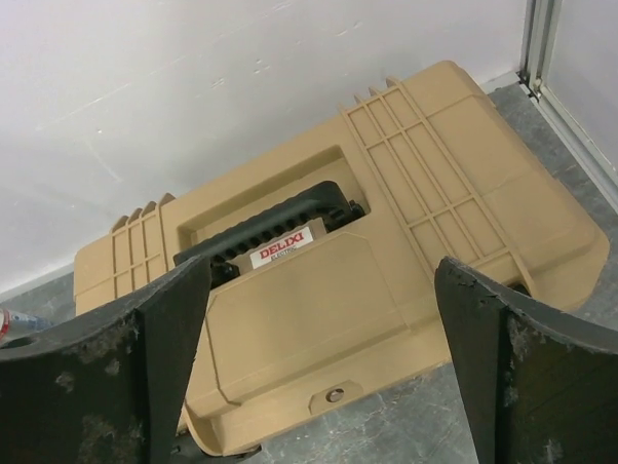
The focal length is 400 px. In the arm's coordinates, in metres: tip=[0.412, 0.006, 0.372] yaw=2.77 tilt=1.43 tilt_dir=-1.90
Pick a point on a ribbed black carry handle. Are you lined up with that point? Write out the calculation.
Ribbed black carry handle: at (322, 201)
Where the gripper would land, going straight down: (401, 357)
Gap right in the image ≈ -0.032 m
Gap up in the image ≈ 0.095 m
Image right, in the arm's axes = (cos(yaw), sin(yaw)) = (cos(2.77), sin(2.77)) = (-0.932, 0.363)
Image up, in the arm's axes = (-sin(yaw), cos(yaw)) = (-0.363, -0.932)
Move = gap right * image right + gap up * image up = -0.032 * (-0.932, 0.363) + 0.095 * (-0.363, -0.932) = (-0.005, -0.100) m
Target = tip + move = (0.412, 0.006) + (-0.005, -0.100) = (0.407, -0.094) m
Length of the move = sqrt((-0.005)^2 + (-0.100)^2) = 0.100 m
Lined up (within 0.02 m)? 0.100 >= 0.02, so no
